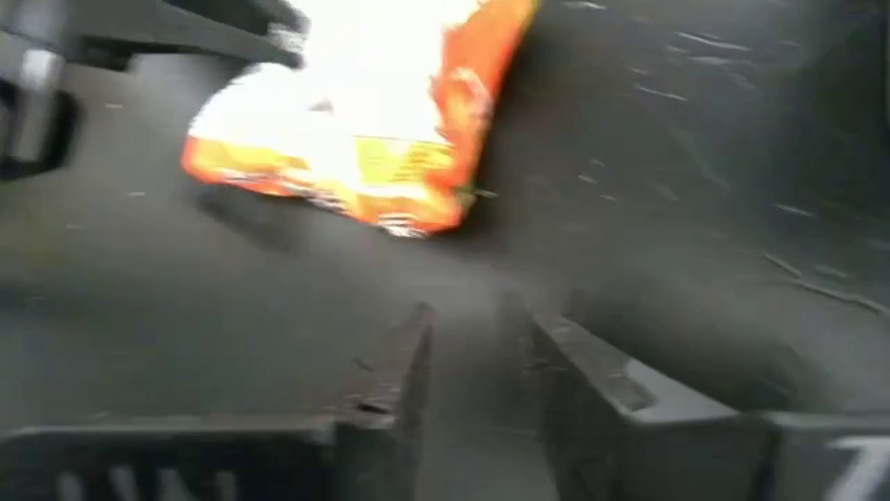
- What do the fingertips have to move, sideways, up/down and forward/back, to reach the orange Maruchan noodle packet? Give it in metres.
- left 0.039 meters, up 0.040 meters, forward 0.052 meters
